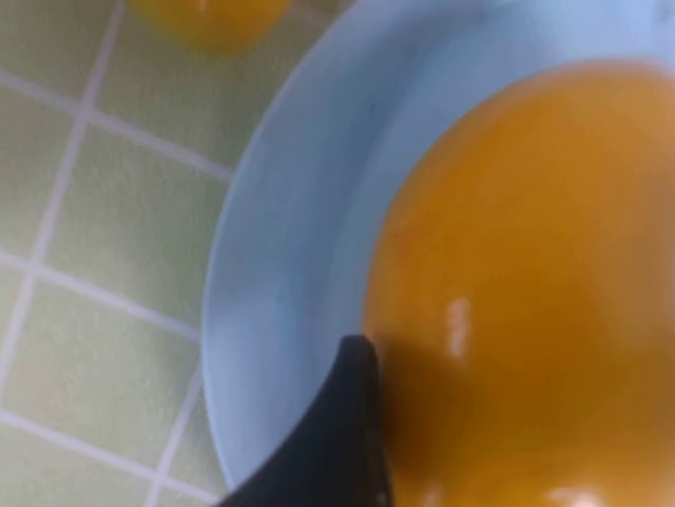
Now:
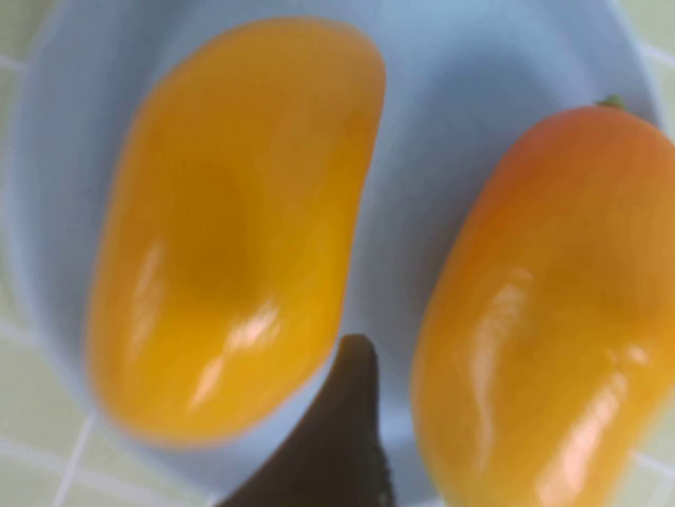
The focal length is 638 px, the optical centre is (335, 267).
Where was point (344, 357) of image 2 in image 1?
on the gripper
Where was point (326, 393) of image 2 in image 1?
on the gripper
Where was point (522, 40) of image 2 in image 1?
out of view
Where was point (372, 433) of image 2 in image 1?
on the gripper
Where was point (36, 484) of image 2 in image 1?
out of view
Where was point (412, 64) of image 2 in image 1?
out of view
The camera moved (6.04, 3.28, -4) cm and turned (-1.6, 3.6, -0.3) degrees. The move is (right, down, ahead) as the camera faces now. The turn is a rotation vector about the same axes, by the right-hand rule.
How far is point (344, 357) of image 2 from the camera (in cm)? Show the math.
Match in image 1: it moves with the camera, so can't triangulate
Depth ≈ 11.0 cm
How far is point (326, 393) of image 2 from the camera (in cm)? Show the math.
Match in image 1: it moves with the camera, so can't triangulate
Depth ≈ 9.8 cm
